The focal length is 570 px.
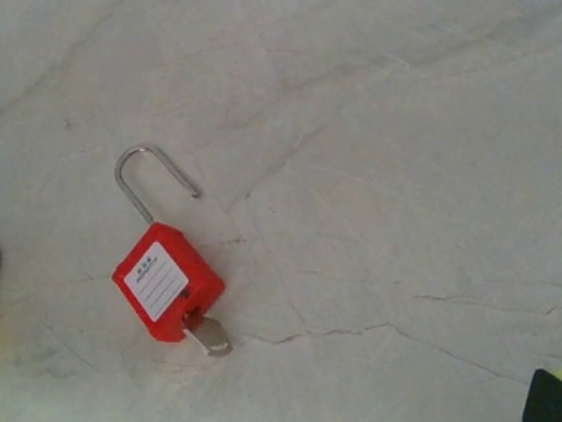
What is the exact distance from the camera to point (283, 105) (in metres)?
0.288

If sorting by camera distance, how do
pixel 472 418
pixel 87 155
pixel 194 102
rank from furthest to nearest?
pixel 87 155, pixel 194 102, pixel 472 418

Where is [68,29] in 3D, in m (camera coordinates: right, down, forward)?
(-0.146, -0.124, 0.375)

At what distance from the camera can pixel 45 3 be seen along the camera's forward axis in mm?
394

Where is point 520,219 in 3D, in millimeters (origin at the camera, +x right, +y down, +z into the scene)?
(93, 3, 230)

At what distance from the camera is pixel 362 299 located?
249 mm

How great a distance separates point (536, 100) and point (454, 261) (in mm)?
73

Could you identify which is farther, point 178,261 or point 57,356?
point 57,356

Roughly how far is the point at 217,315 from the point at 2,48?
278 millimetres

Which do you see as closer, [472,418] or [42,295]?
[472,418]

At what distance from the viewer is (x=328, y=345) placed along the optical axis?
0.251 meters

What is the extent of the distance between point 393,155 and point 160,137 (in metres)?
0.134

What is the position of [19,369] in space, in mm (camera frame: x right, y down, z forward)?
(-153, 93, 325)

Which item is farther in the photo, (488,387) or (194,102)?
(194,102)

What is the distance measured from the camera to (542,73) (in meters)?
0.238

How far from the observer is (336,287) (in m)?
0.255

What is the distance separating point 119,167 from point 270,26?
117 mm

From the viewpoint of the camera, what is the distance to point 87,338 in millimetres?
308

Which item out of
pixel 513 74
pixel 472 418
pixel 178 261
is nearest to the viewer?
pixel 472 418

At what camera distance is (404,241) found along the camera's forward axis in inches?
9.72

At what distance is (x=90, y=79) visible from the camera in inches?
13.95

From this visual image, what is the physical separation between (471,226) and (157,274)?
0.143 m

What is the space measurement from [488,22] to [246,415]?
0.670 feet
